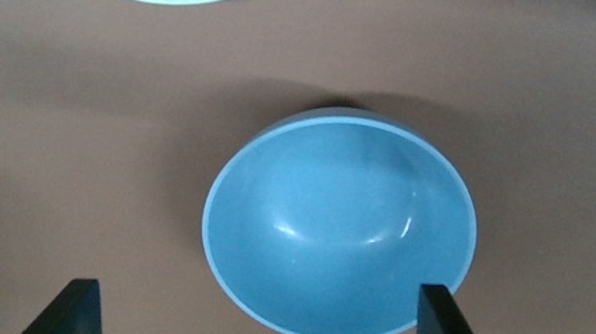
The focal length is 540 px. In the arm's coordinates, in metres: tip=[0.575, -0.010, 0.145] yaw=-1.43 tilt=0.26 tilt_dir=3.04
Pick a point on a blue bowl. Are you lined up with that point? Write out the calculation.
Blue bowl: pixel (337, 213)
Spot straight below the gripper: (291, 133)
Offset right in the image ≈ 0.026 m
Offset up in the image ≈ -0.052 m
Image right, in the arm's axes = (cos(yaw), sin(yaw)) = (cos(-1.43), sin(-1.43)) = (0.140, -0.990)
Image up, in the arm's axes = (-sin(yaw), cos(yaw)) = (0.990, 0.140)
Move = offset right · image right + offset up · image up = 0.026 · (0.140, -0.990) + (-0.052) · (0.990, 0.140) = (-0.048, -0.033) m
Target = tip + move = (0.575, -0.010) + (-0.048, -0.033) = (0.527, -0.043) m
Length of the move = √((-0.048)² + (-0.033)²) = 0.058 m
Lined up (within 0.02 m)? 0.058 ≥ 0.02, so no
